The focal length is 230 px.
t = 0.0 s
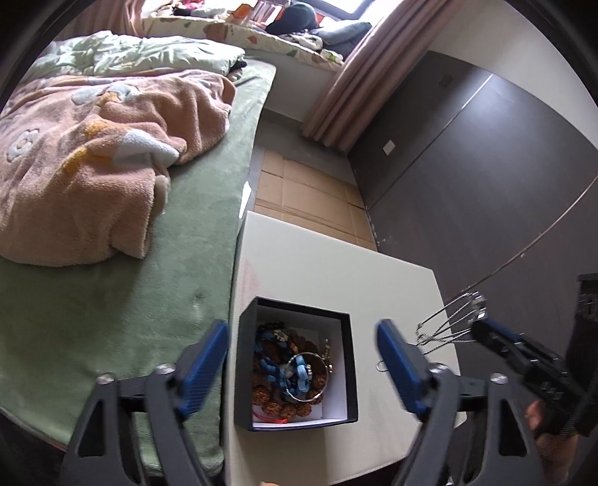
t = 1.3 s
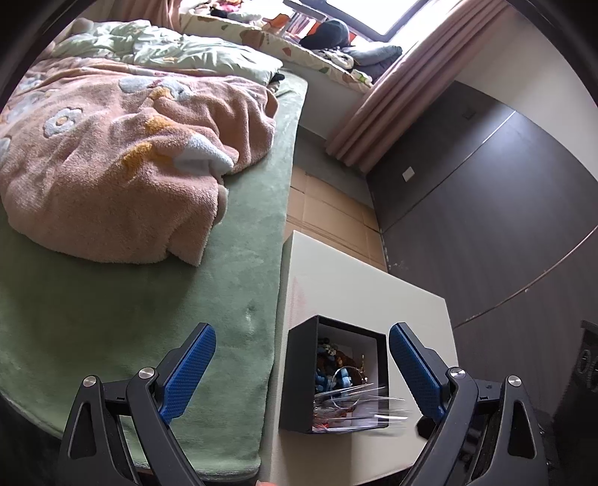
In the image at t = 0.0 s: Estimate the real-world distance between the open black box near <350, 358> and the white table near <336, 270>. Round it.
Approximately 16 cm
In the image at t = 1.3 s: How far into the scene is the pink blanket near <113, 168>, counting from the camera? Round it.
Approximately 14 cm
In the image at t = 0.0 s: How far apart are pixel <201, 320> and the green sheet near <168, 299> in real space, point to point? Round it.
Approximately 4 cm
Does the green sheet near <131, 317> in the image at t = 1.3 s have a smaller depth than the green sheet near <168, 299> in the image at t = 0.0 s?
Yes
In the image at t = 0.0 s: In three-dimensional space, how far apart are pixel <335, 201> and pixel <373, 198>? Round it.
Approximately 26 cm
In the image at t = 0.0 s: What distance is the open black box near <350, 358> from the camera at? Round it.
Approximately 21 cm
